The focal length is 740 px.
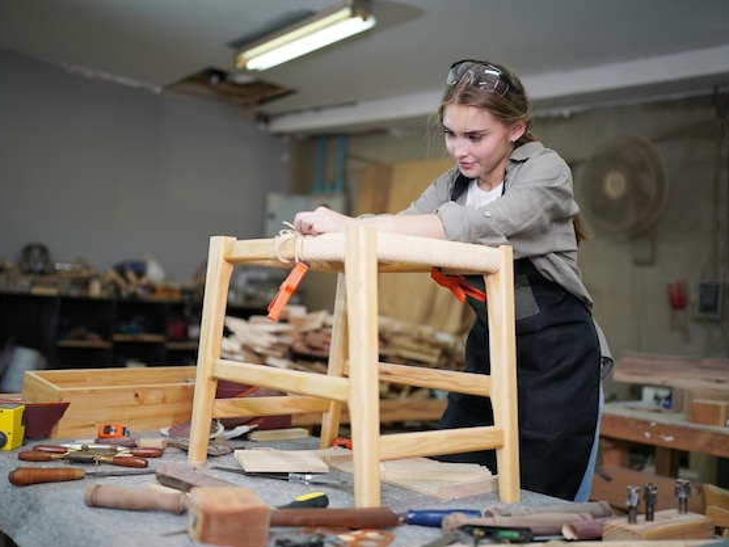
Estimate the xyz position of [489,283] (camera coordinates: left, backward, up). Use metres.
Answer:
(-0.27, -1.61, -0.02)

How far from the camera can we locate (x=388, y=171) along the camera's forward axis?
8.11m

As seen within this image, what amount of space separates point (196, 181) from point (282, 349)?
3.89m

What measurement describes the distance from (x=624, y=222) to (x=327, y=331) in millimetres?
2766

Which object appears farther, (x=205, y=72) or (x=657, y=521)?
(x=205, y=72)

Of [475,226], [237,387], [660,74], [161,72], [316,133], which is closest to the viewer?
[475,226]

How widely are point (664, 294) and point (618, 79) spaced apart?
181 cm

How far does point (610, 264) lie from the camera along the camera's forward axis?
21.3 ft

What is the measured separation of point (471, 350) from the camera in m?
2.09

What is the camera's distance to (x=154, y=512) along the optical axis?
133 centimetres

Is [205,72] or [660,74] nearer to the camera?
[660,74]

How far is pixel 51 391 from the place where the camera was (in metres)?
2.02

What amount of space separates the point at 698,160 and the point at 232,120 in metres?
5.12

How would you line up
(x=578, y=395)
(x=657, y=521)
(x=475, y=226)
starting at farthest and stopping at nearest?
(x=578, y=395) → (x=475, y=226) → (x=657, y=521)

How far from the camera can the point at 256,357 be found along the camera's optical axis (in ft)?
17.0

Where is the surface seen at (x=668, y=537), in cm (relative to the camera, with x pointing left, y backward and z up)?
(-53, -130, -46)

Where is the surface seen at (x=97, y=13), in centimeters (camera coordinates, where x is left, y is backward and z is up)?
(206, -571, 201)

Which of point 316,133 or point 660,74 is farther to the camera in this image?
point 316,133

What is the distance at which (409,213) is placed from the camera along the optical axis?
208 cm

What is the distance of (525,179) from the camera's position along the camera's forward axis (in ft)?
5.61

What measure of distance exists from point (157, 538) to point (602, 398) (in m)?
1.32

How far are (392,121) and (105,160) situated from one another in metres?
3.04

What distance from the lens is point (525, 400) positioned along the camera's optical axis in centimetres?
189
